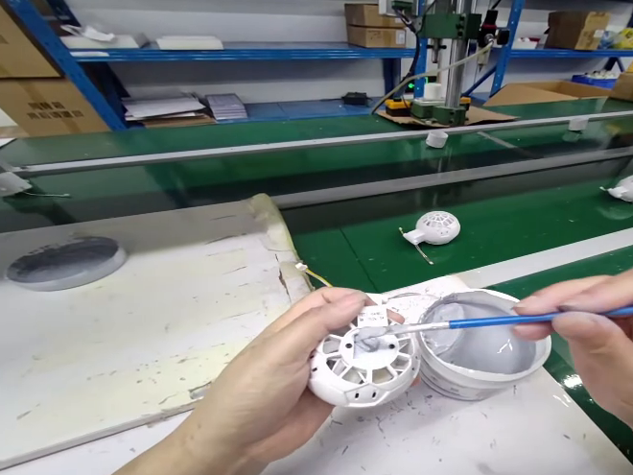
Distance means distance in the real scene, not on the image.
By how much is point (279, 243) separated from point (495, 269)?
0.951 feet

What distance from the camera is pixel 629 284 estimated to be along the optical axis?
8.2 centimetres

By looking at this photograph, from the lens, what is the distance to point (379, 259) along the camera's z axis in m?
0.421

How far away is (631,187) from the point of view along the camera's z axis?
43.3 cm

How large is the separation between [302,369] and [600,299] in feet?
0.436

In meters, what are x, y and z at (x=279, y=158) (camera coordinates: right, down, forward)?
(-0.182, -0.633, 2.125)

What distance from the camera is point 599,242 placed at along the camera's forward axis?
353 mm

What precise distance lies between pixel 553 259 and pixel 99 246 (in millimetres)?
590

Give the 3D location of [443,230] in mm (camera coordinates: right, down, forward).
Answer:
(177, -16, 399)

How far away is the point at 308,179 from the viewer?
2.187 meters

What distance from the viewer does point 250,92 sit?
96.05 inches

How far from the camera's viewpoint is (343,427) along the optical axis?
22.7cm

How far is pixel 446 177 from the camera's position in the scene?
0.626m

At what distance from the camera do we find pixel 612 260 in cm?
31.7

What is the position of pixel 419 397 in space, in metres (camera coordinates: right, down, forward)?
(0.086, 0.187, 0.231)
